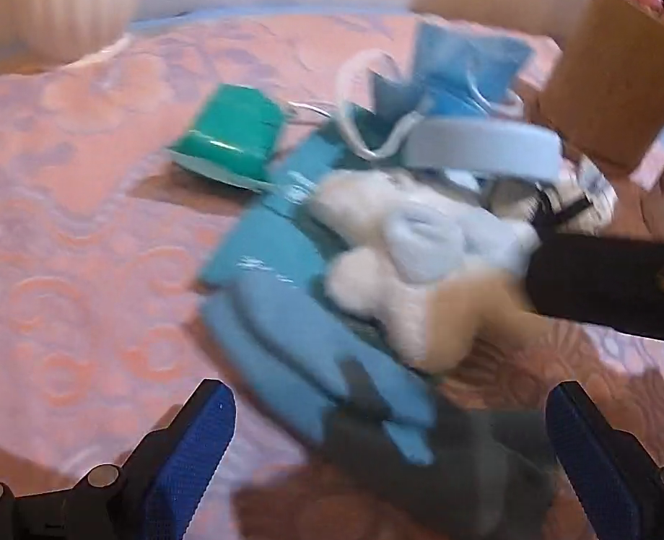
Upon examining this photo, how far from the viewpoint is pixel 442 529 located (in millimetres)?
117

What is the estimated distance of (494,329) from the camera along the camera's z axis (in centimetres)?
14.2

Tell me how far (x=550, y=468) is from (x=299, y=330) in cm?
9.8

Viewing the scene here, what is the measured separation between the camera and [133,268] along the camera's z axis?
160mm

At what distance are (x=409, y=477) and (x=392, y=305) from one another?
54mm

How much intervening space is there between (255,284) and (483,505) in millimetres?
104

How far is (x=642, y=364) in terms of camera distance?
0.549ft

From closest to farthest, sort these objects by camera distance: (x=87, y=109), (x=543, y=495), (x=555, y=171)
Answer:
(x=543, y=495), (x=555, y=171), (x=87, y=109)

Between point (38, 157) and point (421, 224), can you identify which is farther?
point (38, 157)

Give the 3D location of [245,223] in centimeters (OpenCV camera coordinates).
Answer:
(-3.4, -1.8, 17.0)

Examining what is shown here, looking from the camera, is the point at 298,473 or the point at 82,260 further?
the point at 82,260

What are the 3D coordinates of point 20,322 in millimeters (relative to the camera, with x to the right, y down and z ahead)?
(-119, 20, 137)

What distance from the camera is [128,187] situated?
184 mm

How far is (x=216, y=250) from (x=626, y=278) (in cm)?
13.4

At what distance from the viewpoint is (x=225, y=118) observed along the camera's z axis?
0.177 meters

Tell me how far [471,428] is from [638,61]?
8.74 inches

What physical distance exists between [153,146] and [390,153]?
0.118m

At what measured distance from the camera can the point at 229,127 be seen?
17.5 centimetres

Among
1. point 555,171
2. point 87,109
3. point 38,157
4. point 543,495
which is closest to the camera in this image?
point 543,495

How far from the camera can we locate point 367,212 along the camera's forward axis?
0.157m

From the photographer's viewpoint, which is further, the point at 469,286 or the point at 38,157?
the point at 38,157

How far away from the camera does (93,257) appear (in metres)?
0.160

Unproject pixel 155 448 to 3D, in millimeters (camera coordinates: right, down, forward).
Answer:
(-38, 37, 84)
